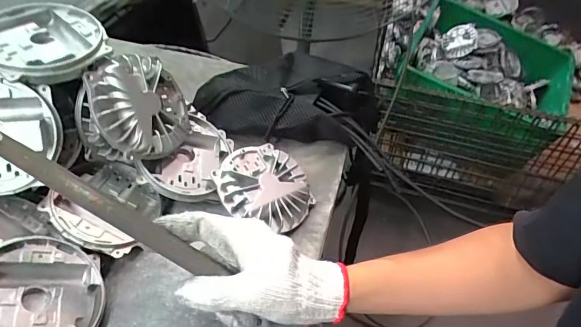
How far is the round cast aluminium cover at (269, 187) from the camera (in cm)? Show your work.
Edge pixels: (224, 158), (303, 221)
Physical size: about 11.5 cm
Apparent size = sqrt((303 - 224)^2 + (221 - 158)^2) = 101 px
Focal length: about 410 px
Distance from the camera = focal length * physical size / apparent size = 410 * 11.5 / 101 = 46.7 cm
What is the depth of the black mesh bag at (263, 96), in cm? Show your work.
Edge pixels: (194, 97), (379, 119)
Physical size: about 26.5 cm
Apparent size = sqrt((379 - 194)^2 + (119 - 97)^2) = 186 px
Distance from the camera = focal length * physical size / apparent size = 410 * 26.5 / 186 = 58.4 cm
